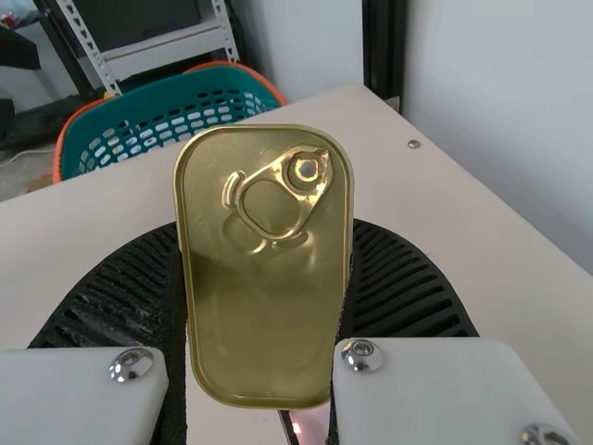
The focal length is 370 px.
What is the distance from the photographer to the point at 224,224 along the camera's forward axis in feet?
0.339

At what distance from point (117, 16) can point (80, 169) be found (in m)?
0.573

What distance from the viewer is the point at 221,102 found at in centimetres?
74.7

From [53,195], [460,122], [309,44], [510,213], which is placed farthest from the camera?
[309,44]

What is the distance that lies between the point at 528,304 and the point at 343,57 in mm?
473

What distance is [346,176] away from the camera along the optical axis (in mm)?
99

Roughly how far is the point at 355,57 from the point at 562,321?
44.9cm

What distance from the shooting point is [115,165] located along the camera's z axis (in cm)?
49.0

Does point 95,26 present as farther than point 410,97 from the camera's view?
Yes

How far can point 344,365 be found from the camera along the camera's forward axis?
0.203ft

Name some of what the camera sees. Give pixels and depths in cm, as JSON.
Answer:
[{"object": "white rack", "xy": [167, 57], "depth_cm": 102.1}]

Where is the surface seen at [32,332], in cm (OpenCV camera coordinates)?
(-24.3, 10.1, 33.1)

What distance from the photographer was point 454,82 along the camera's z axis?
402 mm

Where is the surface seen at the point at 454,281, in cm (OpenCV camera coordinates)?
(12.6, 4.8, 29.1)

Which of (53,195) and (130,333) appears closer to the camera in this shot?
(130,333)

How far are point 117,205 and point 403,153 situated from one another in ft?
1.120

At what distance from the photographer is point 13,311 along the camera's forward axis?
0.351 meters

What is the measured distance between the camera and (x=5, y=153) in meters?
1.859
